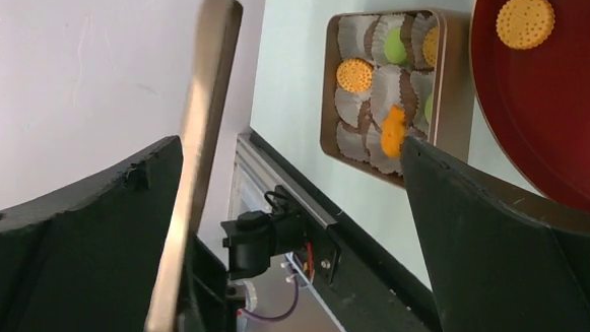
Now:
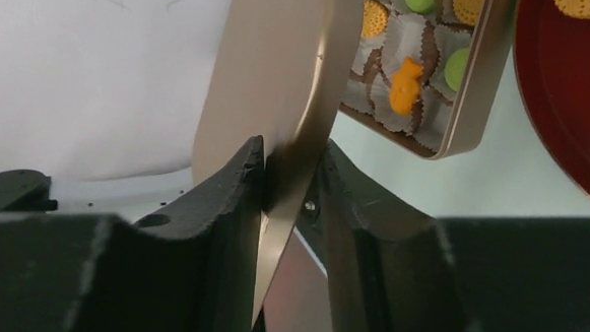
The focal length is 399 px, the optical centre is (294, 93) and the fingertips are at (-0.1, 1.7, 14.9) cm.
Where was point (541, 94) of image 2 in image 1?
[504, 119]
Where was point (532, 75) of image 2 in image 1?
[494, 103]
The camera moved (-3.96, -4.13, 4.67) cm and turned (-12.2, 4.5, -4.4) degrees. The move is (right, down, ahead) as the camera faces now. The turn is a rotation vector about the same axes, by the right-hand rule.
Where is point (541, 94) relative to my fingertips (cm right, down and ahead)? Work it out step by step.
In image 1: (504, 119)
Lens distortion: small
Without the rotation = (504, 119) rotated by (12.2, -4.5, 4.4) degrees = (467, 49)
Shift in x = 467 - 541 = -74 px
Pixels from centre = 467 - 294 = 173 px
Depth = (focal length · move right - pixels from centre · move ahead) / shift = (399 · (-3.96) - 173 · 4.67) / (-74) = (-1580.04 - 807.91) / (-74) = -2387.95 / (-74) = 32.3 cm
Right of the camera ≈ 20.3 cm
Down from the camera ≈ 0.1 cm
Offset = (right, down, depth) - fingertips = (20.3, 0.1, 32.3) - (-0.1, 1.7, 14.9) = (20.4, -1.6, 17.4) cm
If I closed now, would that point be between the fingertips? no
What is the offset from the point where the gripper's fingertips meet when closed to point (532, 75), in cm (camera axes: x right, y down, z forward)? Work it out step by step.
In image 1: (494, 103)
Lens distortion: small
Without the rotation = (494, 103) rotated by (12.2, -4.5, 4.4) degrees = (460, 32)
Shift in x = 460 - 532 = -72 px
Pixels from centre = 460 - 294 = 166 px
Depth = (focal length · move right - pixels from centre · move ahead) / shift = (399 · (-3.96) - 166 · 4.67) / (-72) = (-1580.04 - 775.22) / (-72) = -2355.26 / (-72) = 32.7 cm
Right of the camera ≈ 19.7 cm
Down from the camera ≈ -1.5 cm
Offset = (right, down, depth) - fingertips = (19.7, -1.5, 32.7) - (-0.1, 1.7, 14.9) = (19.8, -3.2, 17.8) cm
If I closed now, would that point be between the fingertips? no
